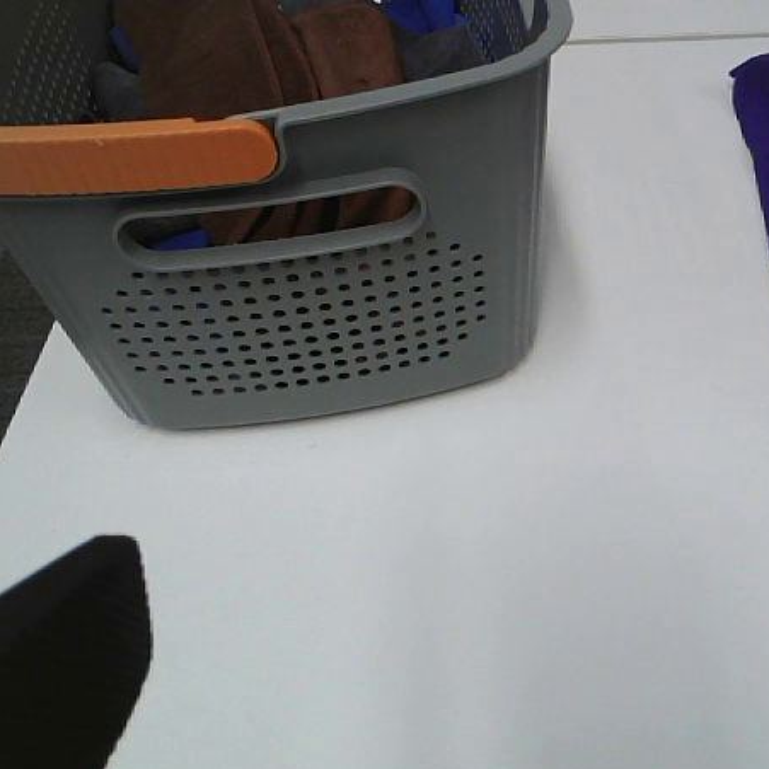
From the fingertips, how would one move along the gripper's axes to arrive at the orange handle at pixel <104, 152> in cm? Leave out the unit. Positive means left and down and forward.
(+13.4, -3.8, +21.5)
